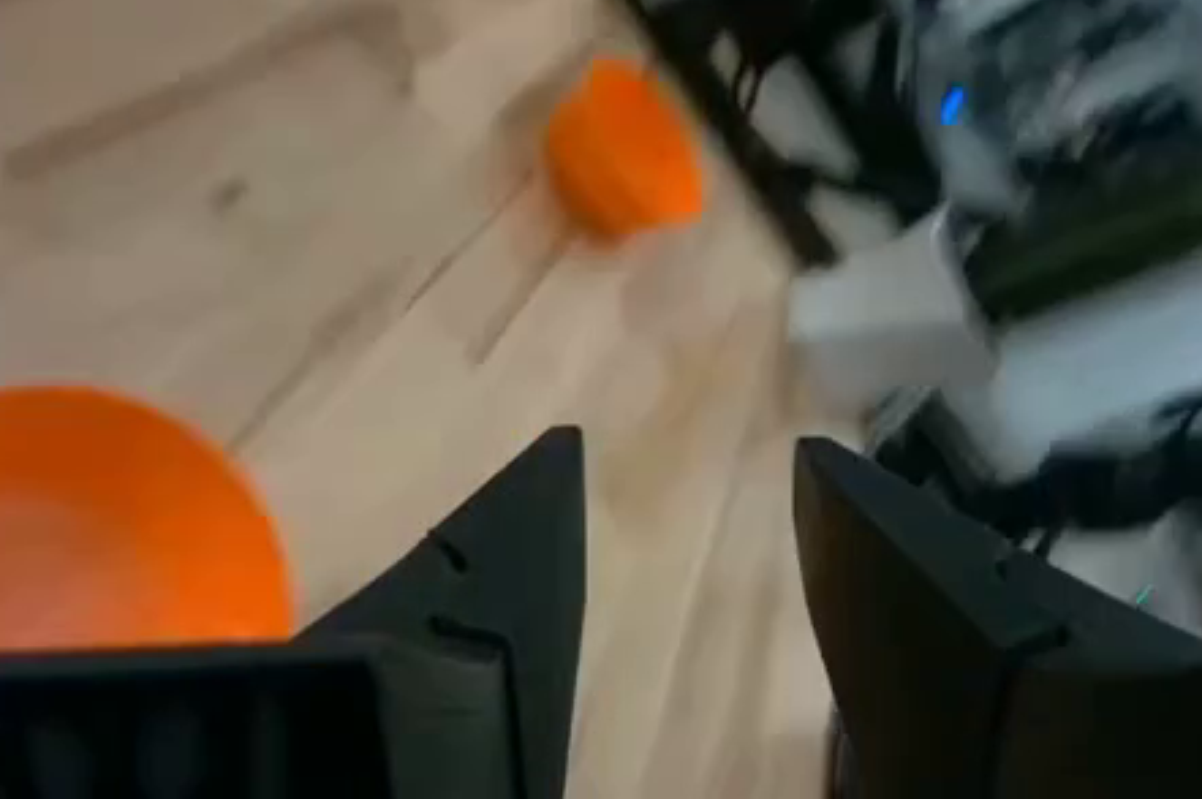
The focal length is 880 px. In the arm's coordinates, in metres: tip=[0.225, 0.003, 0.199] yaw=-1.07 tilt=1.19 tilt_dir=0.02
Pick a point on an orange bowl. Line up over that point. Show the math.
Orange bowl: pixel (31, 523)
Spot straight below the gripper: (56, 701)
Error right in the image ≈ -0.022 m
Error up in the image ≈ 0.039 m
Image right, in the arm's axes = (cos(yaw), sin(yaw)) = (cos(-1.07), sin(-1.07)) = (0.480, -0.877)
Image up, in the arm's axes = (-sin(yaw), cos(yaw)) = (0.877, 0.480)
Move = error right · image right + error up · image up = -0.022 · (0.480, -0.877) + 0.039 · (0.877, 0.480) = (0.024, 0.038) m
New position = tip + move = (0.225, 0.003) + (0.024, 0.038) = (0.249, 0.041) m
Length of the move = √(0.024² + 0.038²) = 0.045 m
Lined up already (within 0.02 m)? 0.045 ≥ 0.02, so no
